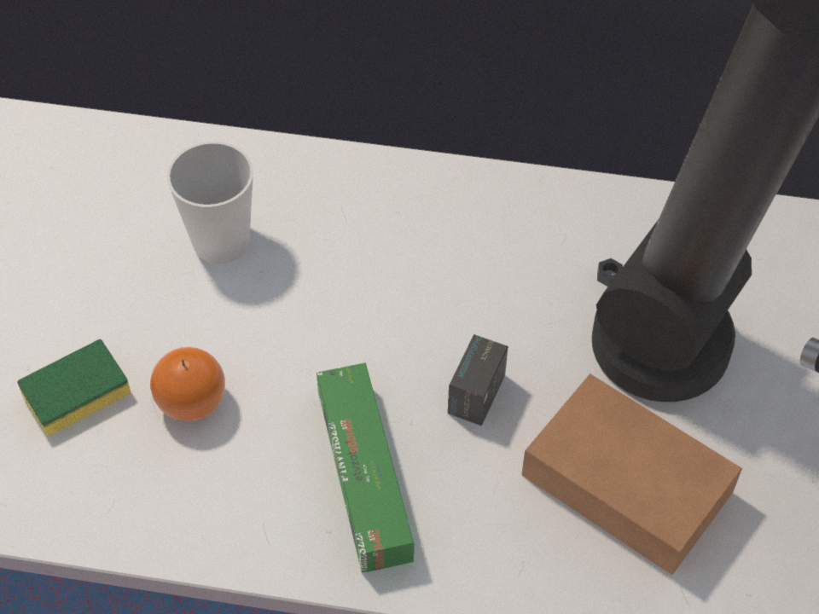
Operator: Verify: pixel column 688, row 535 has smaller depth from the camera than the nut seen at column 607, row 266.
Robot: Yes.
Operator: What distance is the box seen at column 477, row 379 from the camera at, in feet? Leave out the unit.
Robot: 4.7
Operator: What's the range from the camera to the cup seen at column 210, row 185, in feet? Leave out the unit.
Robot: 5.2
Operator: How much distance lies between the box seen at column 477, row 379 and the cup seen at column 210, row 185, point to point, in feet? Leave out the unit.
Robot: 1.2
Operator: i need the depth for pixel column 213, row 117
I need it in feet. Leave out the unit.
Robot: 6.7
